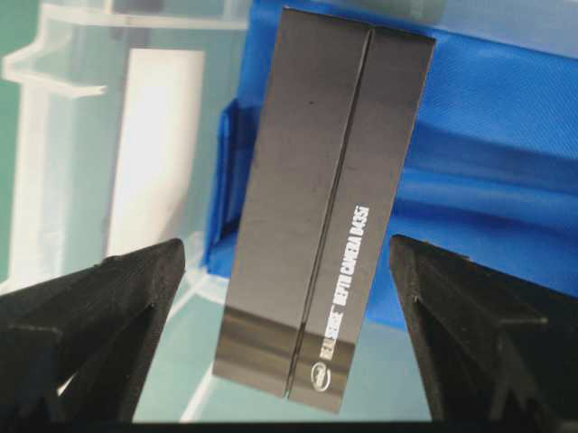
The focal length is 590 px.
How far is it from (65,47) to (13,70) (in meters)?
0.02

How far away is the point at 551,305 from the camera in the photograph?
0.336ft

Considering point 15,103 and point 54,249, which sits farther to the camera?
point 15,103

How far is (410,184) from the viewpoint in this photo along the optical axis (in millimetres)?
282

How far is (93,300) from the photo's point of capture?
0.357 feet

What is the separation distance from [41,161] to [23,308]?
3.30 inches

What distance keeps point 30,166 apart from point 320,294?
10.6 centimetres

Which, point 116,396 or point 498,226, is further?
point 498,226

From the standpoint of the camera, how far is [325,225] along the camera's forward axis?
206 mm

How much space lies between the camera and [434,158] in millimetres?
274

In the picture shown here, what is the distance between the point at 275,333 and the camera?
222mm

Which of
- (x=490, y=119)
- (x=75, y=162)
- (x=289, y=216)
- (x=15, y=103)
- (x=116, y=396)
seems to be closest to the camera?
(x=116, y=396)

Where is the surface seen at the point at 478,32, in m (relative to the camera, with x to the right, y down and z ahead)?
(0.073, -0.073, 0.225)

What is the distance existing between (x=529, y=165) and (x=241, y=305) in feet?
0.48

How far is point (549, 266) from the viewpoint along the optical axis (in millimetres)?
281

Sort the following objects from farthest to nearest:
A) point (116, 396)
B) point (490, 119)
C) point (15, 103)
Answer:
point (15, 103) > point (490, 119) > point (116, 396)

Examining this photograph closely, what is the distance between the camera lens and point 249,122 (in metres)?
0.27

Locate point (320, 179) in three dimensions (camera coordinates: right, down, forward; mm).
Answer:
(12, -16, 202)

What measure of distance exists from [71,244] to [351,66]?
0.358ft

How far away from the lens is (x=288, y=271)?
214 millimetres

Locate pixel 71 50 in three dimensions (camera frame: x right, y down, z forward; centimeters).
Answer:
(-6.1, -4.9, 16.6)

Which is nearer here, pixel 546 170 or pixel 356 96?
pixel 356 96

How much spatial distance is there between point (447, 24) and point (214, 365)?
0.16 metres
